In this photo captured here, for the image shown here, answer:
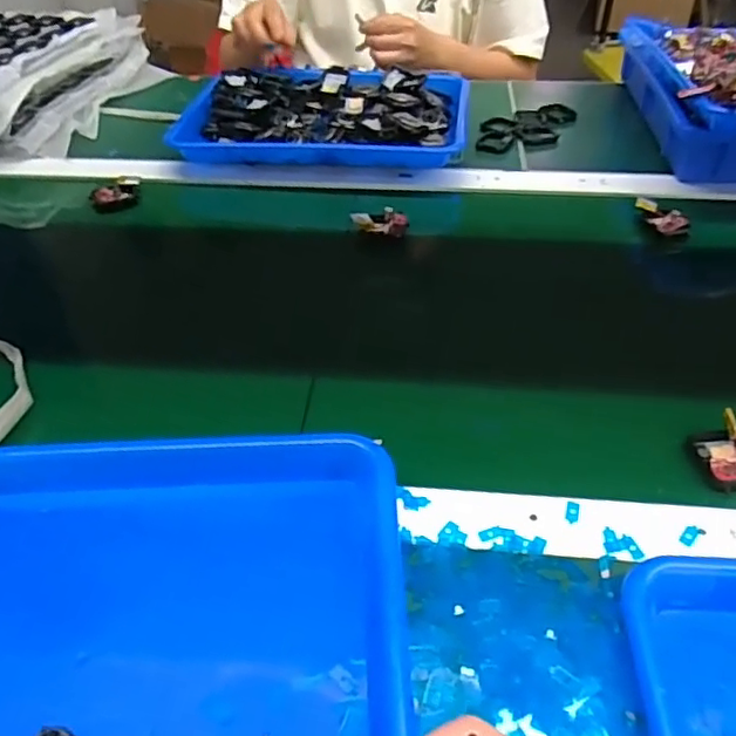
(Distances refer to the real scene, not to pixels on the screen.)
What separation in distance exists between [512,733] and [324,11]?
0.999 metres

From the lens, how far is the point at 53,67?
790 millimetres

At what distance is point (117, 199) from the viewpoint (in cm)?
68.4

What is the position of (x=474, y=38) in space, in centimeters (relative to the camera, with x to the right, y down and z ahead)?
(16.2, -50.4, 101.2)

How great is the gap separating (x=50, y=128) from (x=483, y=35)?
0.638 m

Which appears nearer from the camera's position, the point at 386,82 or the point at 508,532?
the point at 508,532

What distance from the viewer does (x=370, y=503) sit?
0.381m

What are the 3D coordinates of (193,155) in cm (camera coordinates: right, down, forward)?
(-19.1, -23.3, 72.5)

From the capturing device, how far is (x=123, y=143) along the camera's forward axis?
80.1cm

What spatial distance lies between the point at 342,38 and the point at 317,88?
0.243 metres

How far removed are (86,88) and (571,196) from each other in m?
0.618

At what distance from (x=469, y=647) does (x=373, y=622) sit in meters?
0.052

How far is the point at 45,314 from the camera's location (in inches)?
62.62

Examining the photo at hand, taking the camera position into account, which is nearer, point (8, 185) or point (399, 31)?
point (8, 185)

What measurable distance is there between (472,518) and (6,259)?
126.3 centimetres

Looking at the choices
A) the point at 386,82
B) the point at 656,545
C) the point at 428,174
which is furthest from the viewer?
the point at 386,82

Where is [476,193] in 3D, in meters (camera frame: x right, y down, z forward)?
(0.118, -0.189, 0.717)

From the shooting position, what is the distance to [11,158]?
2.419ft

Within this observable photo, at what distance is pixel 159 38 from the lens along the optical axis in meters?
2.214

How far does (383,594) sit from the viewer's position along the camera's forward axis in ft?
1.131

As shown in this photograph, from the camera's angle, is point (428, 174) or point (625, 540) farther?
point (428, 174)

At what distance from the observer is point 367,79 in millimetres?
829

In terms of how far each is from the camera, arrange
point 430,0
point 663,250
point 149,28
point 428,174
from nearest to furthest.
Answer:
point 663,250 < point 428,174 < point 430,0 < point 149,28
